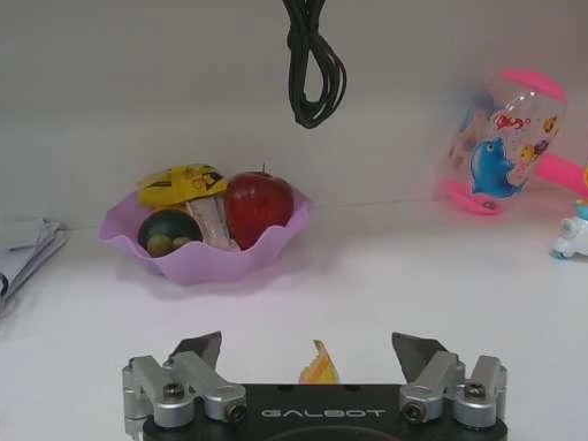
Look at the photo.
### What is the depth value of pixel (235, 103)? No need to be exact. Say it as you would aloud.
Twenty-one inches

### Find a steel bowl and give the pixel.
Not in frame

